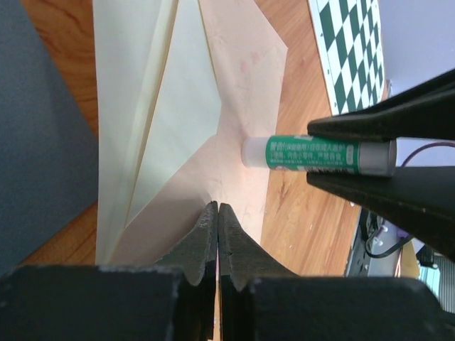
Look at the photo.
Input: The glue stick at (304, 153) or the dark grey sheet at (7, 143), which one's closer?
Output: dark grey sheet
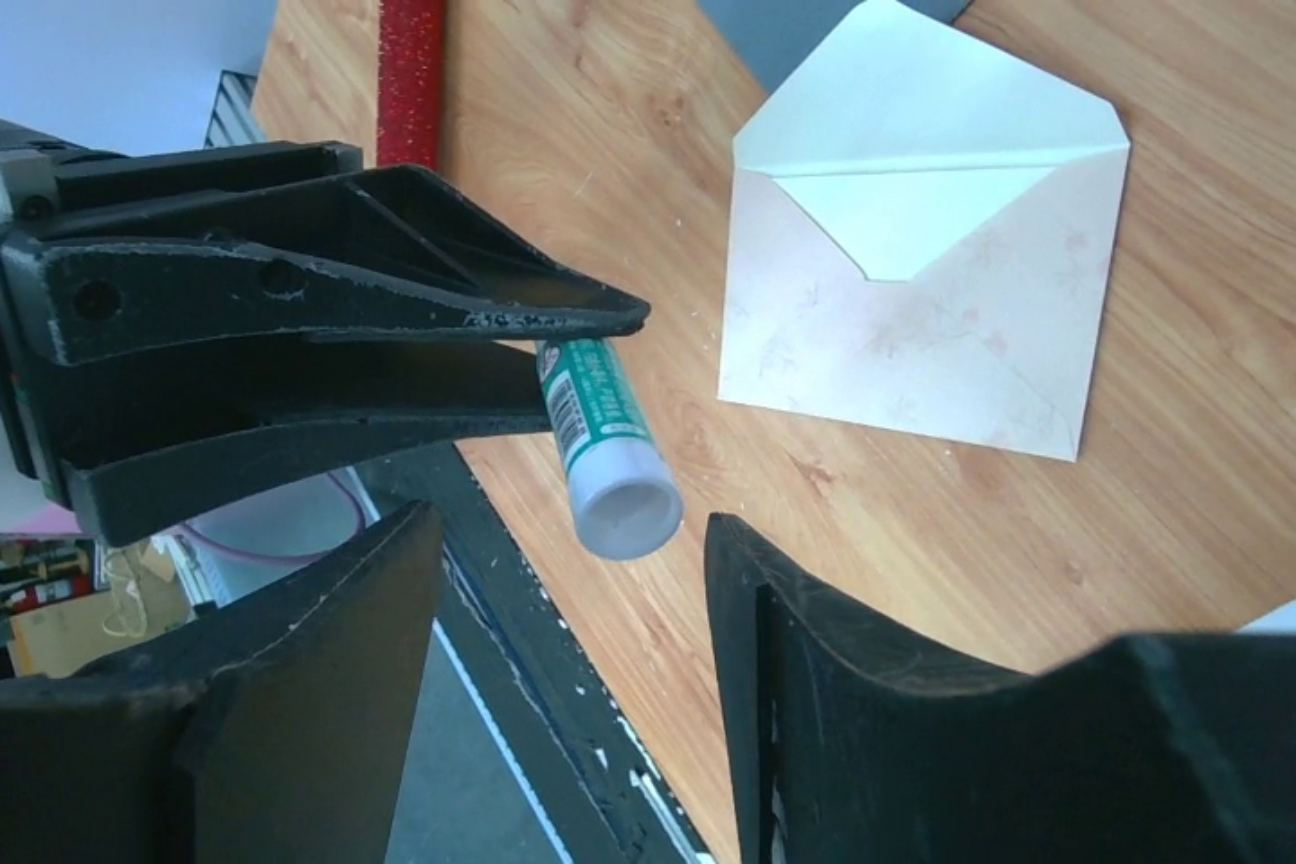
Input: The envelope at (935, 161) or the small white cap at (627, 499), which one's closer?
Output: small white cap
